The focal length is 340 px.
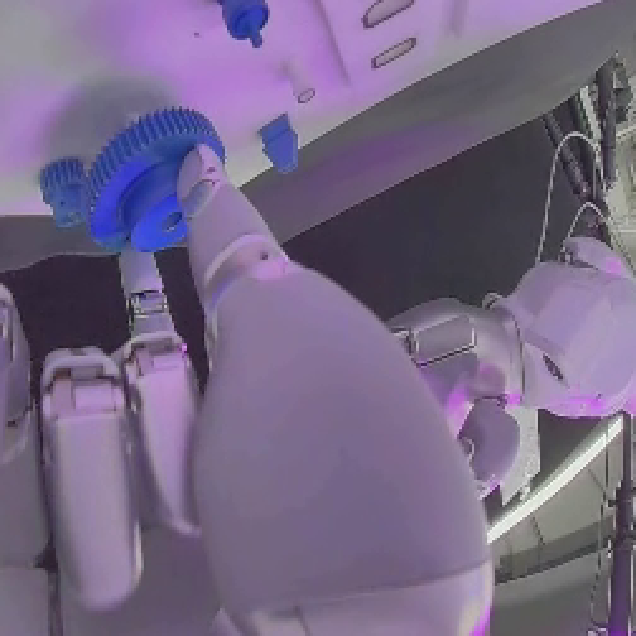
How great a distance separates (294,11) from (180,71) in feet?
0.161

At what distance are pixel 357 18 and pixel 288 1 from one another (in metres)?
0.031

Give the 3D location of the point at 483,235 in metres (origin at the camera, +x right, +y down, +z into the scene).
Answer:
(0.358, -0.136, 0.694)

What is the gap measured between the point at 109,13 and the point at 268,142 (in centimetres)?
12.6

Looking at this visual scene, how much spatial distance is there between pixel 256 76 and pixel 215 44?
36mm

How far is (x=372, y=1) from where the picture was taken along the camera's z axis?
0.113m

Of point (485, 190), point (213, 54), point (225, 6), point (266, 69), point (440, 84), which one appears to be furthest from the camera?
point (485, 190)

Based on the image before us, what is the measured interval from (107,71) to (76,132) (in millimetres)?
32

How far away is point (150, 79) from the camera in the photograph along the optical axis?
0.107 m

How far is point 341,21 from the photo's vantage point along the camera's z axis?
0.119 m

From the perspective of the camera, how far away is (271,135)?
0.191m

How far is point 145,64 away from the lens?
0.099m

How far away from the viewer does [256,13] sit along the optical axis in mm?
86

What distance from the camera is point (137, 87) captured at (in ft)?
0.350

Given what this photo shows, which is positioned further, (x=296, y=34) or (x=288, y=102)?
(x=288, y=102)

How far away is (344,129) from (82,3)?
224 mm

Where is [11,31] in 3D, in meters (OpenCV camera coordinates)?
(-0.077, -0.063, 0.052)

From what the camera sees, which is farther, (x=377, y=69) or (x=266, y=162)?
(x=266, y=162)

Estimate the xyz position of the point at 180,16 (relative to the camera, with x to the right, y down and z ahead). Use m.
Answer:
(-0.041, -0.080, 0.088)

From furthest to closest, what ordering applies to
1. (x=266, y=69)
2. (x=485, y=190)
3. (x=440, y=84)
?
(x=485, y=190) > (x=440, y=84) > (x=266, y=69)

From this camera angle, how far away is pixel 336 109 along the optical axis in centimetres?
21.9

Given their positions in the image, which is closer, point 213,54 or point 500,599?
point 213,54

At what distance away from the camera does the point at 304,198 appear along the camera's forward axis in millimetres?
424
